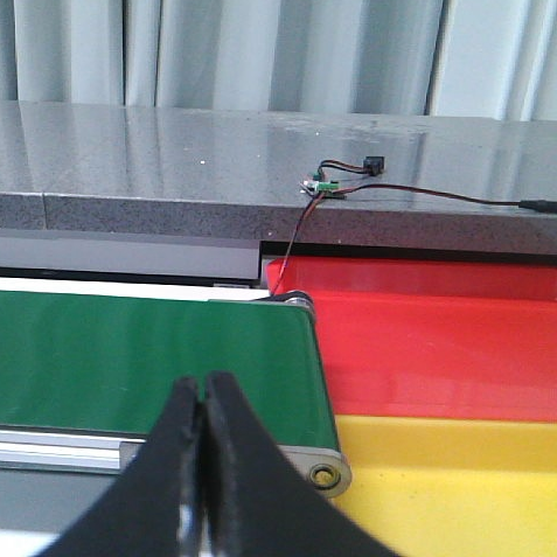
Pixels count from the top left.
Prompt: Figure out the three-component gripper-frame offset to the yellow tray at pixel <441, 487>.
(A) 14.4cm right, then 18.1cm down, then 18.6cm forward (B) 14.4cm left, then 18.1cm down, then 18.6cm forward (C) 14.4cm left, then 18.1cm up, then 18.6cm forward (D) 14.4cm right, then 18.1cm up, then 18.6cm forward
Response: A

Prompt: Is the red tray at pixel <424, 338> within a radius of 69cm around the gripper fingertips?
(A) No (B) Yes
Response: B

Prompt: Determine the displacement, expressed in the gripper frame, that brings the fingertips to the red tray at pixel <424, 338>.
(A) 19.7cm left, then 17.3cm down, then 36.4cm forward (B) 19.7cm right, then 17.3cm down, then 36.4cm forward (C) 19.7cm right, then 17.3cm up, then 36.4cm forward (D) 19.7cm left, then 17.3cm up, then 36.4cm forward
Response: B

